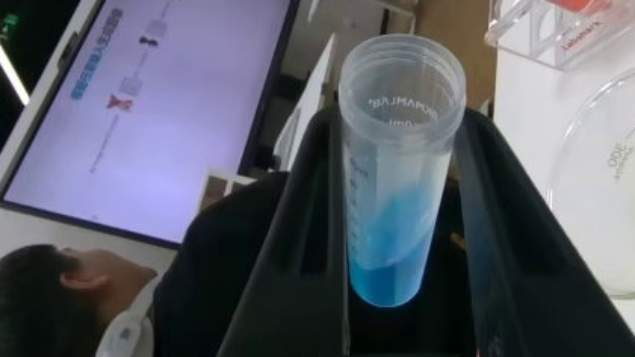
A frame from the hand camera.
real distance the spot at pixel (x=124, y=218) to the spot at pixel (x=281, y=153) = 1.08 m
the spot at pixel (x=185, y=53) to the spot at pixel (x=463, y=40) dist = 1.68 m
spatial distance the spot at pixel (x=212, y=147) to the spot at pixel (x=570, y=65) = 2.70 m
